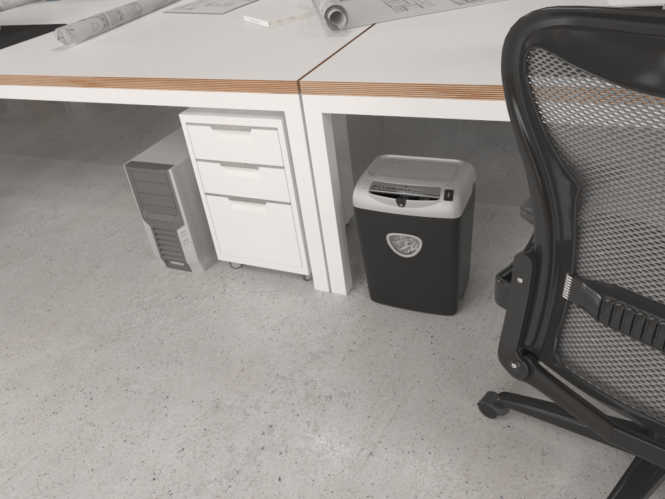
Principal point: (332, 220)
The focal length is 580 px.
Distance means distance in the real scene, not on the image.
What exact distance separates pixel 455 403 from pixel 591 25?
3.62ft

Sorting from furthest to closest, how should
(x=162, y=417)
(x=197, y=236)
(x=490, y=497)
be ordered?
(x=197, y=236)
(x=162, y=417)
(x=490, y=497)

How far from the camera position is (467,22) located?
1.97m

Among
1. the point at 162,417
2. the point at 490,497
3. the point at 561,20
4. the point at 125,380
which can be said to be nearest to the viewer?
the point at 561,20

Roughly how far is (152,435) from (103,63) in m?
1.31

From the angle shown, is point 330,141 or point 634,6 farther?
point 634,6

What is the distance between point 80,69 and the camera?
206cm

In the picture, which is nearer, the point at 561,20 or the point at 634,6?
the point at 561,20

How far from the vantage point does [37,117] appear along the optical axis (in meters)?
4.19

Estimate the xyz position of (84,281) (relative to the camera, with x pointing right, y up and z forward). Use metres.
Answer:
(-0.99, -0.24, 2.28)

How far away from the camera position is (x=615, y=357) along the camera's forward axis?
0.94 metres

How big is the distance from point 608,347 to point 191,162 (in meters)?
1.56

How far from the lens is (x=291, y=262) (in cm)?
204

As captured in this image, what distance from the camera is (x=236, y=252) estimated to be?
2.13 meters

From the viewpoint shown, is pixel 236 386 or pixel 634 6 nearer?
pixel 236 386

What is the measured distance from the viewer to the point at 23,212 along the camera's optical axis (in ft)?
9.47

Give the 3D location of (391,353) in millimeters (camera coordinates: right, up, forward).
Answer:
(179, -404, 1749)

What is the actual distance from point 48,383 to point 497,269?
1.53m

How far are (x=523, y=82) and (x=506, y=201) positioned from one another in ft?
5.19

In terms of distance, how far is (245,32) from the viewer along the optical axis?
2.25 m

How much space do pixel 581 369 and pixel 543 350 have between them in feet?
0.25

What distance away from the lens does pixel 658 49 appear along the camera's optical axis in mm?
681

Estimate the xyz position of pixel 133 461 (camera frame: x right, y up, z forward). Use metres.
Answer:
(-0.53, -0.64, 1.52)
